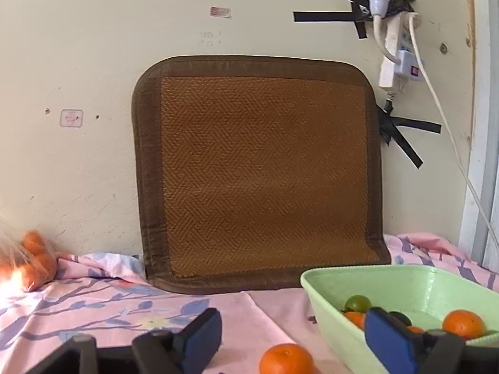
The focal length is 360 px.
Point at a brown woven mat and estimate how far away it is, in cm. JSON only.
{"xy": [261, 171], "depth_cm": 49.4}
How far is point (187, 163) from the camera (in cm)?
45.4
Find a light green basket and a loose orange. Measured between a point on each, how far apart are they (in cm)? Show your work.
Light green basket: pixel (429, 286), depth ≈ 36.4 cm
Loose orange: pixel (286, 368), depth ≈ 21.8 cm
Offset in the image plane ≈ 15.1 cm
Depth offset = 36.4 - 21.8 = 14.6 cm
Straight-line distance = sqrt(offset in the image plane^2 + depth offset^2) = sqrt(15.1^2 + 14.6^2) = 21.0 cm
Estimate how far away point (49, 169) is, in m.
0.385
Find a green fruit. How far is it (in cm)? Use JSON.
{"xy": [358, 301], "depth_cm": 32.7}
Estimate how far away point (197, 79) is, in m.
0.431
